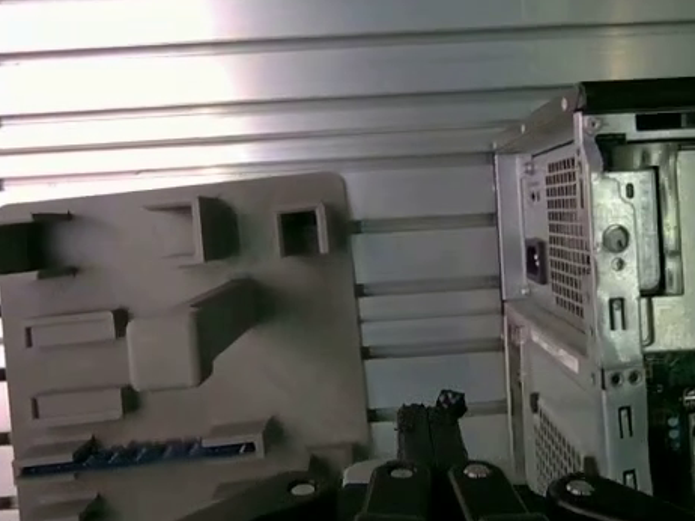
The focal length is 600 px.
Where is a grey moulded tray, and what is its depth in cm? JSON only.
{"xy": [179, 321], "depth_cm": 23.0}
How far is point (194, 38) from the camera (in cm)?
37.6
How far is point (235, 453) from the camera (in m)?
0.341
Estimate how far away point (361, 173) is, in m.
0.377
